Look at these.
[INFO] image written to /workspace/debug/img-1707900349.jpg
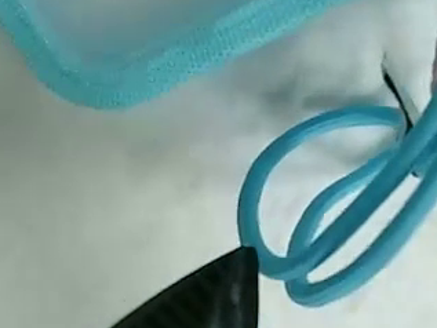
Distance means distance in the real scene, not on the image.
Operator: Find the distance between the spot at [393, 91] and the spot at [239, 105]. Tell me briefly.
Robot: Around 1.8 inches, point to point.
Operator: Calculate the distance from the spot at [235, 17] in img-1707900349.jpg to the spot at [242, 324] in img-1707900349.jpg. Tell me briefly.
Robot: I'd say 3.1 inches.
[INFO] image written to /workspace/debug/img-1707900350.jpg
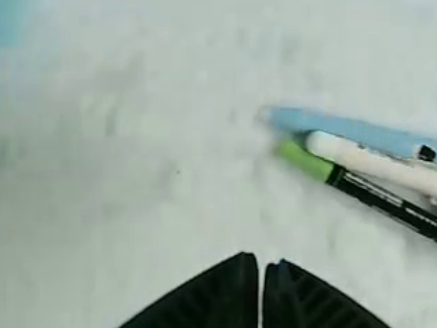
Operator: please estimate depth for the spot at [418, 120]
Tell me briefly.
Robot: I'd estimate 11.4 inches.
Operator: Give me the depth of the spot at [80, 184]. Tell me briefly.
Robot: Estimated at 10.9 inches.
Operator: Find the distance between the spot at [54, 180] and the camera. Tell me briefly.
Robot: Estimated at 10.9 inches.
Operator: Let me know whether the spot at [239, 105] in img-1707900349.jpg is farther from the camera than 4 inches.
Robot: Yes
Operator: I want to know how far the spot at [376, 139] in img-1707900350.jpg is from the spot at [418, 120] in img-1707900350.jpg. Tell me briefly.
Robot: Roughly 1.0 inches in a straight line.
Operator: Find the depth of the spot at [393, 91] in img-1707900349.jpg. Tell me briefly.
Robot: Somewhere near 6.9 inches.
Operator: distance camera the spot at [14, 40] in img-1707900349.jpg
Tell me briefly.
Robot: Around 7.0 inches.
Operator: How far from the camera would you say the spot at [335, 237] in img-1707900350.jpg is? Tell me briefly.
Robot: 10.7 inches or so.
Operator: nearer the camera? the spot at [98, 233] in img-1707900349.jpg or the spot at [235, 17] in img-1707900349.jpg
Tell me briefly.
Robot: Going with the spot at [235, 17] in img-1707900349.jpg.
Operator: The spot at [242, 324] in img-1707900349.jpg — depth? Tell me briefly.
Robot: About 4.9 inches from the camera.
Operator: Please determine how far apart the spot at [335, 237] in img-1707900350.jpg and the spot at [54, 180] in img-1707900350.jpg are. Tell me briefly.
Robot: Best guess: 4.9 inches.
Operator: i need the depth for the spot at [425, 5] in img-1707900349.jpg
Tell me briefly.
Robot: The spot at [425, 5] in img-1707900349.jpg sits about 6.5 inches away.
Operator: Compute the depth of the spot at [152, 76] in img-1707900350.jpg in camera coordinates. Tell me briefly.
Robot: 11.4 inches or so.
